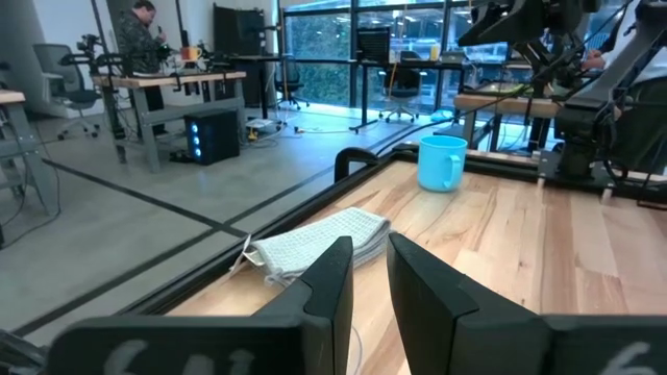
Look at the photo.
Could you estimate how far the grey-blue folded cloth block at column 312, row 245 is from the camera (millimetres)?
roughly 424 mm
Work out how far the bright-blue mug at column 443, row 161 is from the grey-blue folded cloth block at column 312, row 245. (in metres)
roughly 0.306 m
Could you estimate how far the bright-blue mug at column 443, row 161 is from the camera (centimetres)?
roughly 59.9 cm
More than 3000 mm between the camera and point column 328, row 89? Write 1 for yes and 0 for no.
1
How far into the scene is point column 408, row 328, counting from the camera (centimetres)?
roughly 8.4 cm
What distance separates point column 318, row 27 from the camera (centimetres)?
roughly 518.9 cm
